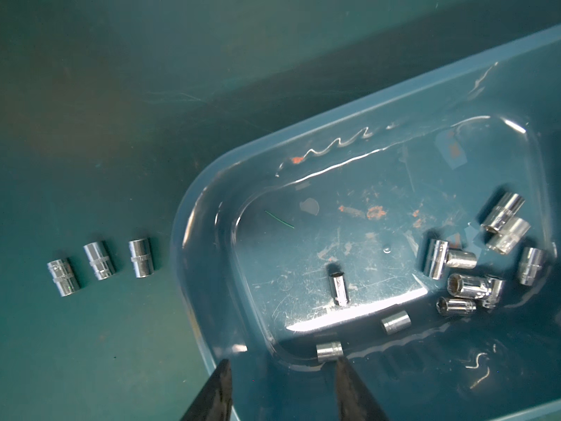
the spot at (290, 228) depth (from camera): 17.2 cm
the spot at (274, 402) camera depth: 15.2 cm
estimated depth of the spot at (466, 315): 16.9 cm
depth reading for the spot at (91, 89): 16.7 cm
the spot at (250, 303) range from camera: 17.7 cm
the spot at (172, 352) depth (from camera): 18.5 cm
